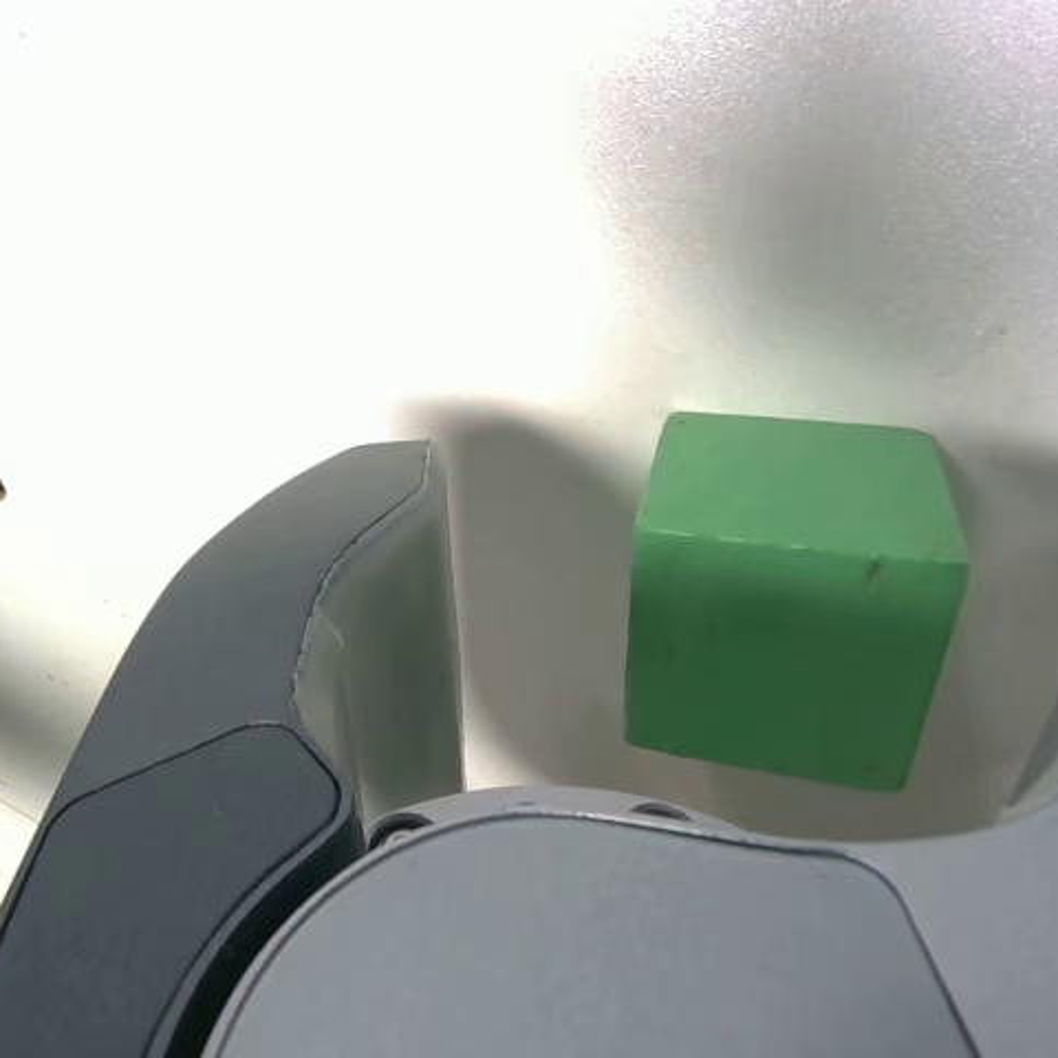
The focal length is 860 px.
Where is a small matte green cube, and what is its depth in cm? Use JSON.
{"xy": [799, 578], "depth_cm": 11.0}
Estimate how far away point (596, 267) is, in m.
0.137
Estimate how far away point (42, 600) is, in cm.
23.1
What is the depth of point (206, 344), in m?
0.170
